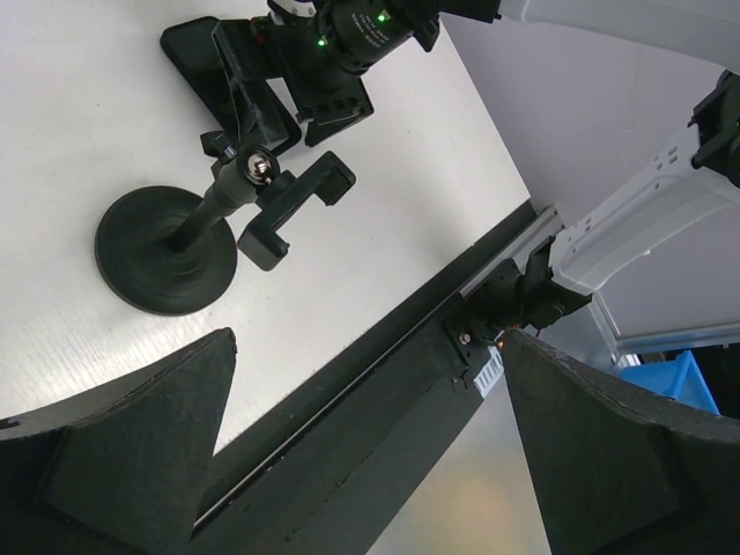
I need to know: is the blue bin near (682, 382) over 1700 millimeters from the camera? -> no
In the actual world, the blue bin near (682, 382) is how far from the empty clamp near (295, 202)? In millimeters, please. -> 752
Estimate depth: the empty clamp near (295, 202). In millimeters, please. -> 244
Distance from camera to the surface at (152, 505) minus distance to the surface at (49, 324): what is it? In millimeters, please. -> -225
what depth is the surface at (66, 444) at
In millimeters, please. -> 68
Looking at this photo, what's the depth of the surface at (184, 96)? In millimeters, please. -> 422
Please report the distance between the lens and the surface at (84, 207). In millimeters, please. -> 350
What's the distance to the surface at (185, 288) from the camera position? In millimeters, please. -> 370
